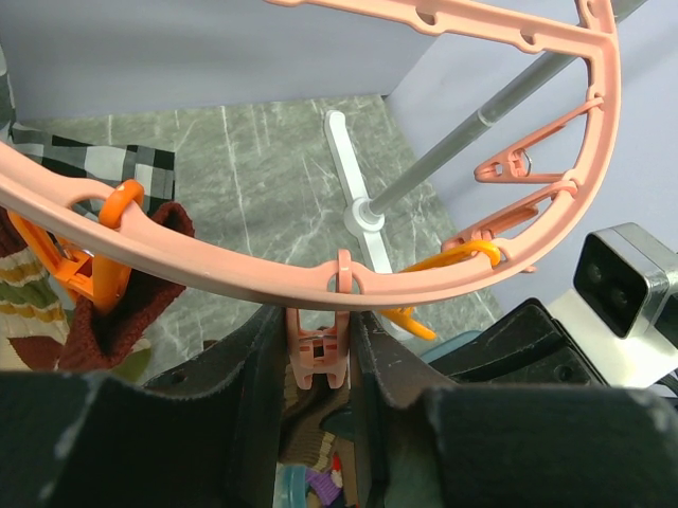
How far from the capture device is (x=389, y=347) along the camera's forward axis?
0.097m

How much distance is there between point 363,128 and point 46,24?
469 millimetres

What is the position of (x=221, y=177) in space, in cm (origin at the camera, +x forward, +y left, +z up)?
(54.2, 15.2, 10.4)

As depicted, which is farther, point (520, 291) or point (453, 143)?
point (520, 291)

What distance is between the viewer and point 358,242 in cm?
61.4

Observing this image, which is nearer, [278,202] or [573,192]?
[573,192]

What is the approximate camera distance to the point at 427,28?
0.539 ft

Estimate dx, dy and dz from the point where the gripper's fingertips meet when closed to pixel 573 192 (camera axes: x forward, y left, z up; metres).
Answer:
(0.032, -0.110, 0.046)

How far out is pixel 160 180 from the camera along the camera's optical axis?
1.600 feet

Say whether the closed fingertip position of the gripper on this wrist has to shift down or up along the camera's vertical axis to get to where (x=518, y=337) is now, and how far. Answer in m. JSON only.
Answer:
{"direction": "down", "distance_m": 0.022}

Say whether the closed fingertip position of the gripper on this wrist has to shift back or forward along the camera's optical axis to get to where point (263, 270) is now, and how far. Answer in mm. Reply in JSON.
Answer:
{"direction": "back", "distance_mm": 44}

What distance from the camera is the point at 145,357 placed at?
408 millimetres

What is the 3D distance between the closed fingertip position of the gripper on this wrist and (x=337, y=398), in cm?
5.7

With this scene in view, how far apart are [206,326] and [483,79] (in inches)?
22.20

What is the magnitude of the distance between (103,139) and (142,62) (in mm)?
101

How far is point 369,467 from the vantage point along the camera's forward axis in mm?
77

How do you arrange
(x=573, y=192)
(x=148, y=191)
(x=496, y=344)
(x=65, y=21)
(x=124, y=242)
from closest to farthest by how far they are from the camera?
(x=124, y=242) < (x=573, y=192) < (x=496, y=344) < (x=65, y=21) < (x=148, y=191)

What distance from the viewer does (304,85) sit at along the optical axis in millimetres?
641

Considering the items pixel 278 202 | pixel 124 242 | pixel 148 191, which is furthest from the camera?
pixel 278 202

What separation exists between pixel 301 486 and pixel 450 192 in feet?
1.867

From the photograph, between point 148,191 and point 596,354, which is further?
point 148,191

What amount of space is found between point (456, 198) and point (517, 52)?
0.253 meters

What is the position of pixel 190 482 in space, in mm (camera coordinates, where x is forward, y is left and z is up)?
(53, 19, -29)

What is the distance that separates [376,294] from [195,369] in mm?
56

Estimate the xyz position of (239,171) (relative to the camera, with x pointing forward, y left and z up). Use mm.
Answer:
(560, 132, 115)

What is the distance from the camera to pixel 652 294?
6.89 inches

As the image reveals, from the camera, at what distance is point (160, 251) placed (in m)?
0.095
